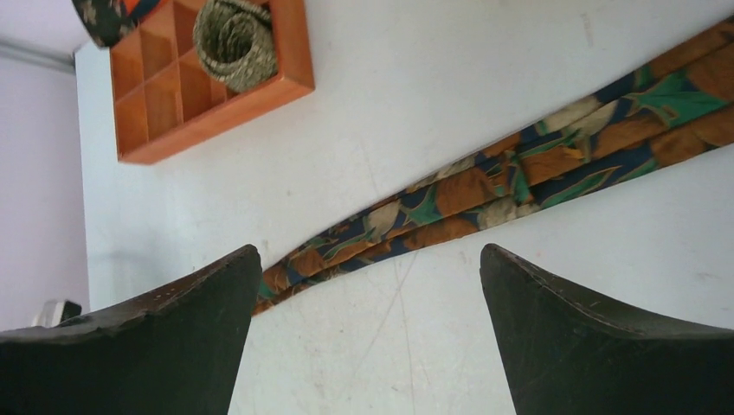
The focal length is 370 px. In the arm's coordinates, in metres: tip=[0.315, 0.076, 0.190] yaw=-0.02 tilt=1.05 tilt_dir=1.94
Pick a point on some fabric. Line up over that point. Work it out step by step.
Fabric: at (656, 118)
Where the gripper would land: (495, 237)
Gap right in the picture ≈ 0.107 m
Gap up in the picture ≈ 0.077 m
Picture right, in the arm's axes = (cos(yaw), sin(yaw)) = (cos(-0.02), sin(-0.02)) = (1.000, -0.020)
Picture up, in the arm's axes = (-sin(yaw), cos(yaw)) = (0.020, 1.000)
Move = gap right × picture right + gap up × picture up = 0.107 × (1.000, -0.020) + 0.077 × (0.020, 1.000) = (0.109, 0.075) m
New position = tip + move = (0.315, 0.076) + (0.109, 0.075) = (0.424, 0.151) m
Length of the move = √(0.109² + 0.075²) = 0.132 m
Lined up before the move (within 0.02 m)? 0.132 ≥ 0.02, so no
